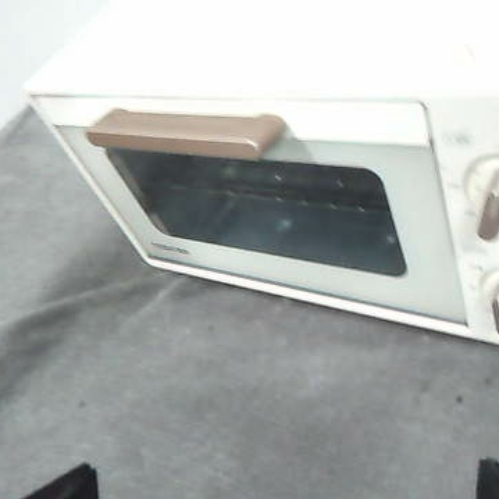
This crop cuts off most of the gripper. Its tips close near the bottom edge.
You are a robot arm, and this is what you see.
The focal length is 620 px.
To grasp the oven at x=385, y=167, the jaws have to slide right.
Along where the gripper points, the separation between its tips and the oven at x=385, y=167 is 22.9 centimeters.
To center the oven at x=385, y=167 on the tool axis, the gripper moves 5.1 centimeters right and 3.4 centimeters up.
